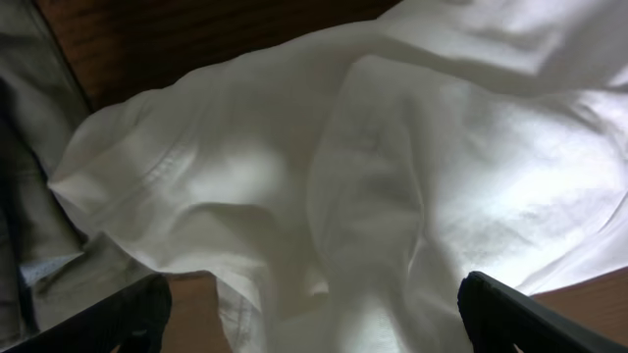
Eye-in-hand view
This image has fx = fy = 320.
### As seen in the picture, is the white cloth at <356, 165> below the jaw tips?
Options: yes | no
no

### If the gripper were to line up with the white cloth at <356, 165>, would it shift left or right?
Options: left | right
right

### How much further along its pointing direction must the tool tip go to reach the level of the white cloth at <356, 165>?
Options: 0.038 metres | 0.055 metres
0.055 metres

